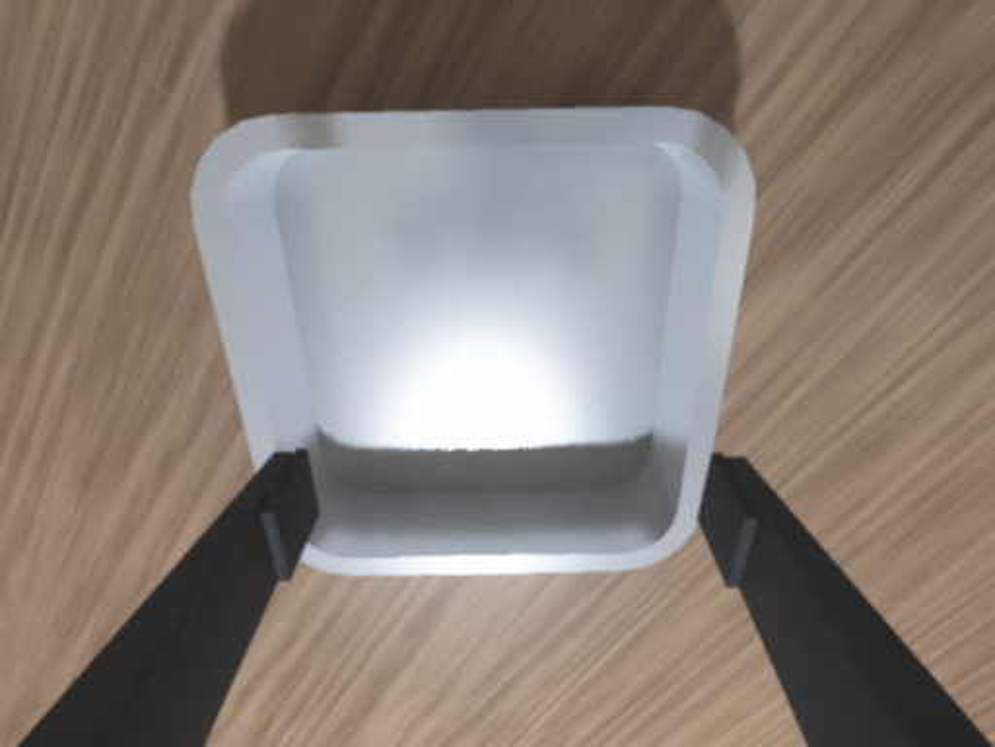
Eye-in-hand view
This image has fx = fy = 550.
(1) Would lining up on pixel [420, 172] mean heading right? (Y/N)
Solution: N
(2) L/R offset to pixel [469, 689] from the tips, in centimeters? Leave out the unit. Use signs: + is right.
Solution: -1.8
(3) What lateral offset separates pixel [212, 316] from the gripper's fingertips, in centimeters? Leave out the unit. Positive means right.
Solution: -10.1
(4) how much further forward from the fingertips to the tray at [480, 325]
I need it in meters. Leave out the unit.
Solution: 0.087
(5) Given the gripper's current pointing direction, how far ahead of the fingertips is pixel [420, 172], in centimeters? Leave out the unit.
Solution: 8.8
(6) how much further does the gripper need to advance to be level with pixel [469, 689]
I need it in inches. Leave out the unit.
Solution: 3.2
